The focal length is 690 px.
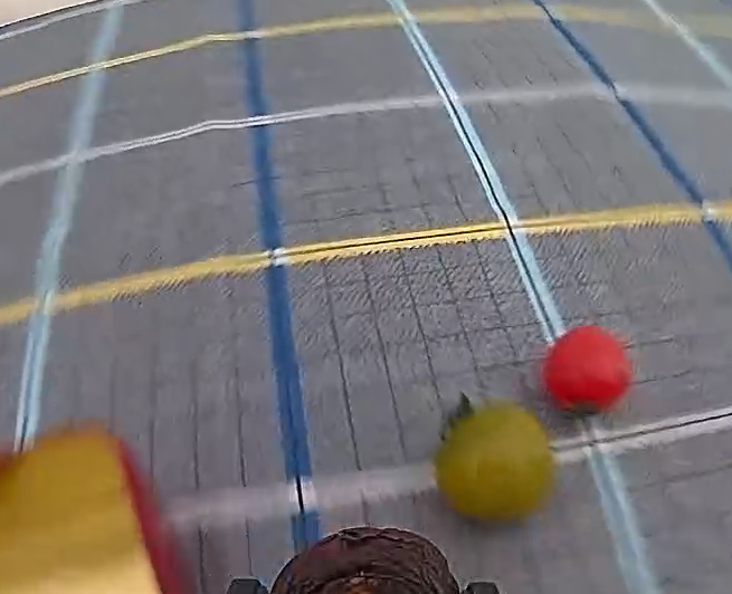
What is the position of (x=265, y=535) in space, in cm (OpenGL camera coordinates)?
(-3.3, -7.6, -21.0)

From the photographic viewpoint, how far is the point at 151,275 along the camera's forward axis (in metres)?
0.29

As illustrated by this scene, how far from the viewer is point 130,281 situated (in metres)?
0.28

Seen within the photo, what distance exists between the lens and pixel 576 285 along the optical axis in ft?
0.92

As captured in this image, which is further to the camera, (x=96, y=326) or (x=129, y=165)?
(x=129, y=165)

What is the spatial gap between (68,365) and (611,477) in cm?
21.1

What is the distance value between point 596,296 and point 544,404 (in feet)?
0.20

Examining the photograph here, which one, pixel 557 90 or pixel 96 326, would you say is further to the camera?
pixel 557 90

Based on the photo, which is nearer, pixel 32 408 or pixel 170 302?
pixel 32 408

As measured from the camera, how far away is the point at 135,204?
32.0cm

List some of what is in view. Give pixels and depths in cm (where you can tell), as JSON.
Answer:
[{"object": "yellow-green fruit", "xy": [492, 459], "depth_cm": 19.4}, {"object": "red fruit", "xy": [585, 366], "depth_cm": 22.4}, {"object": "red tin", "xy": [165, 562]}]

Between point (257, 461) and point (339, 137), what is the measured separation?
18.5cm

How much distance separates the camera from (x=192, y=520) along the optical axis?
0.21 metres

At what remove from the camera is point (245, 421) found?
0.24m

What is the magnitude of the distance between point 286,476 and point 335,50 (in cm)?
28.7

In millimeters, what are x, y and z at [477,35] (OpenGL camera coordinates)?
(73, 176, -429)

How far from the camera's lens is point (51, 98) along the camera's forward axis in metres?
0.40

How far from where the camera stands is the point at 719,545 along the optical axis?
7.99 inches
